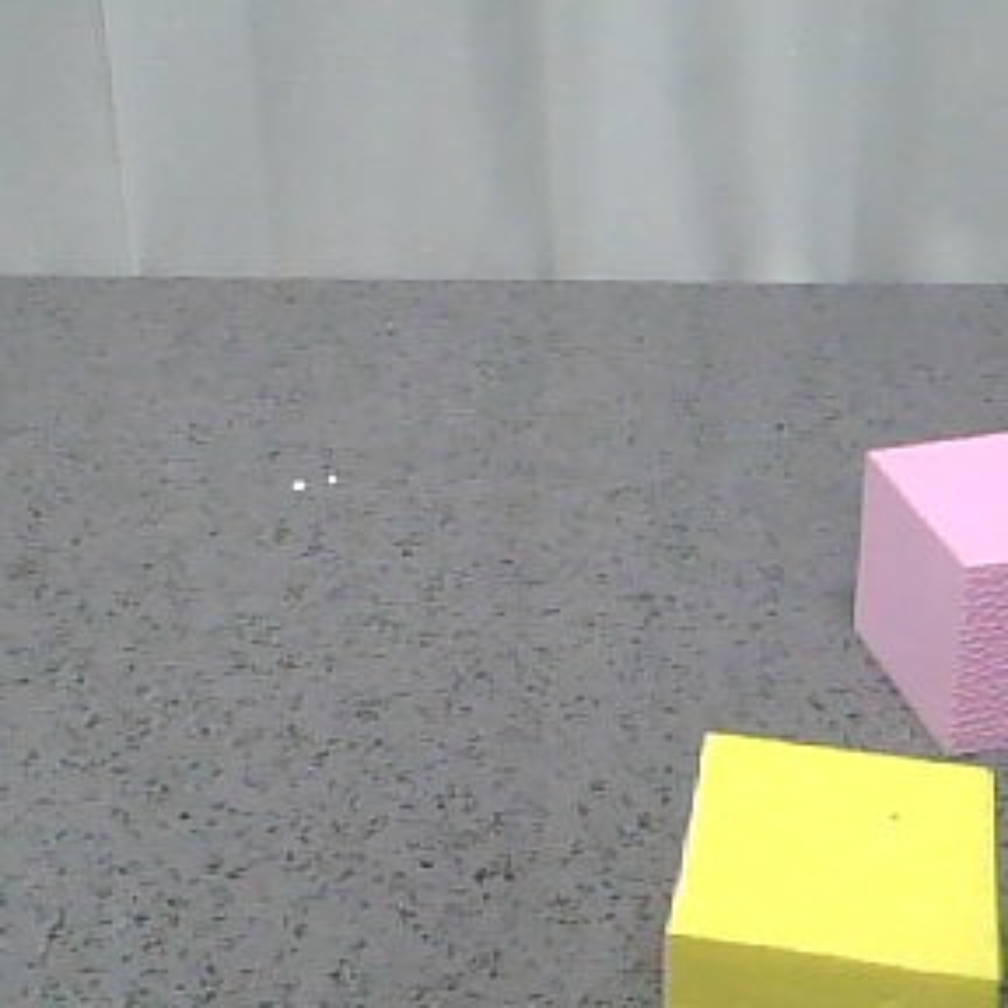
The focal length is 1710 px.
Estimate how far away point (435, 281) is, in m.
0.754
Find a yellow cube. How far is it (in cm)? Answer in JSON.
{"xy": [834, 939], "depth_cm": 31.5}
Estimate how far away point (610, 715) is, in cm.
47.7
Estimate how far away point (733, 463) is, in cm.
60.4
